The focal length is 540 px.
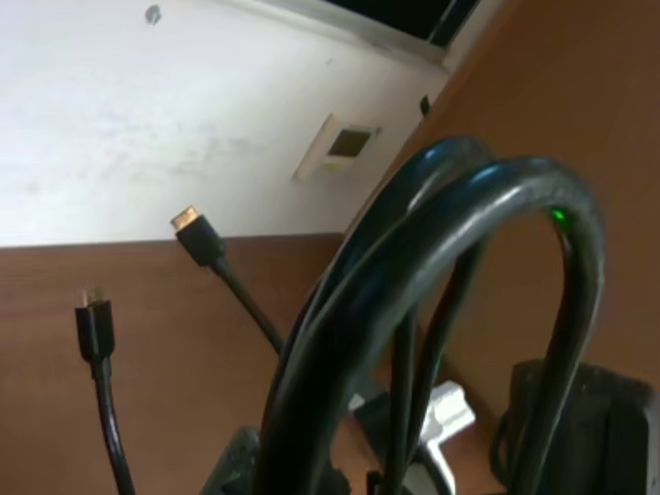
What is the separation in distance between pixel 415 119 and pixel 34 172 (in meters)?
0.652

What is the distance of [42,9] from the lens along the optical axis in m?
0.489

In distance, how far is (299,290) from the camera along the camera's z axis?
917 mm

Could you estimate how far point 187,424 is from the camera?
1.988 ft

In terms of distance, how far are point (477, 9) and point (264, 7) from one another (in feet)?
1.551

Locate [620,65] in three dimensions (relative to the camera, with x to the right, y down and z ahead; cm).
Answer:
(41.2, -25.8, 81.0)

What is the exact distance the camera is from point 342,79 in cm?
81.0

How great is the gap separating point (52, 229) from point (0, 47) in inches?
10.05

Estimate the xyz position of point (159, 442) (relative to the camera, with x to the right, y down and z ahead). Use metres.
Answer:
(-0.186, 0.213, 0.570)

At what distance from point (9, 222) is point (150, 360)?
242mm

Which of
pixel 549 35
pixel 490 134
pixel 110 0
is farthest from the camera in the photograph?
pixel 490 134

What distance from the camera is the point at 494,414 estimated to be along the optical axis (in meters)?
0.947

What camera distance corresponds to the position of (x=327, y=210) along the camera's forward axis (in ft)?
3.450

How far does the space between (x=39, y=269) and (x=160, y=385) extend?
0.219 metres

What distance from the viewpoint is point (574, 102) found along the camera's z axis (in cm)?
85.2

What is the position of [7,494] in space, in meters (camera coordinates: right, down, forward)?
(-0.288, 0.220, 0.451)

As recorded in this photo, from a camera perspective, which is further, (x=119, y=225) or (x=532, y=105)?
(x=532, y=105)

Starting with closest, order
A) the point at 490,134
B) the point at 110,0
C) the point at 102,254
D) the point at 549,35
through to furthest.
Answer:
the point at 110,0 → the point at 102,254 → the point at 549,35 → the point at 490,134

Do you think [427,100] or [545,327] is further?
[427,100]

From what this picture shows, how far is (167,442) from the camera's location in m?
0.575

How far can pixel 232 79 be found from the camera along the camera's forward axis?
0.686 m

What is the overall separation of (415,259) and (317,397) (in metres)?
0.020

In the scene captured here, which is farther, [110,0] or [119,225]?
[119,225]
